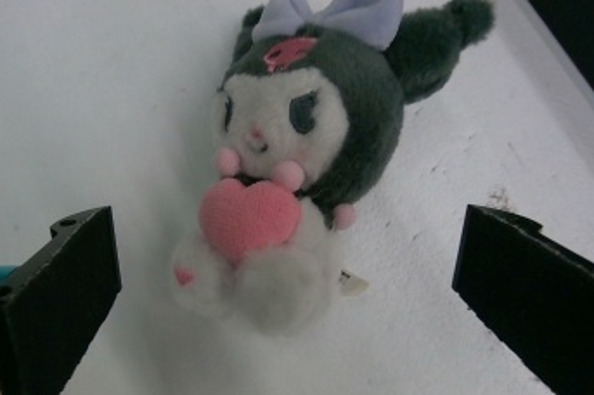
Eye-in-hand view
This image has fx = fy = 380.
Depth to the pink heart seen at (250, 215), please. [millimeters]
103 mm.
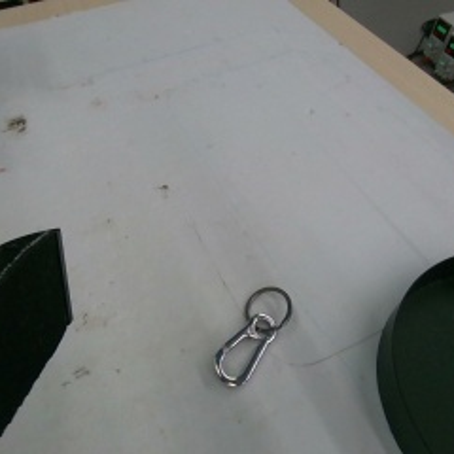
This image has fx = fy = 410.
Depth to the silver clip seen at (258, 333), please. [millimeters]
243 mm.
